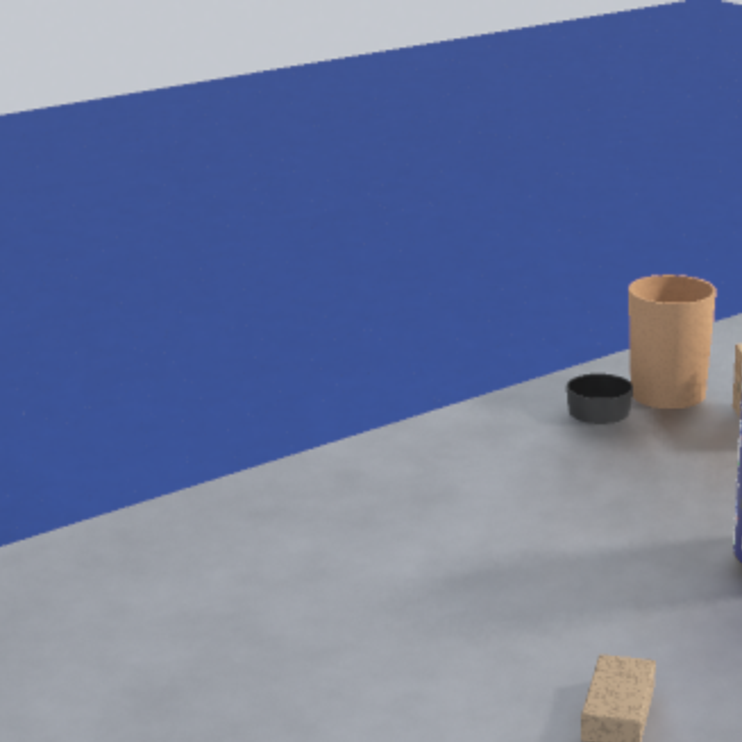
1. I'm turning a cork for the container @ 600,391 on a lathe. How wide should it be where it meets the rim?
1.7 inches
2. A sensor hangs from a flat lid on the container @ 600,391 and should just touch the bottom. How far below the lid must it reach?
0.6 inches
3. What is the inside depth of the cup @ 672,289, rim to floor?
2.9 inches
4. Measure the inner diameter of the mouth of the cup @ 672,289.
2.2 inches
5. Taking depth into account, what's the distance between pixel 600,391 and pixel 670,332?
2.7 inches
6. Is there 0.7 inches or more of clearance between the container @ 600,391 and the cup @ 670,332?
No
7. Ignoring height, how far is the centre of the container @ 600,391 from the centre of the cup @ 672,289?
2.3 inches
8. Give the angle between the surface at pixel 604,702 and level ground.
0 degrees
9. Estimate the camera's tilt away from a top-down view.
68 degrees
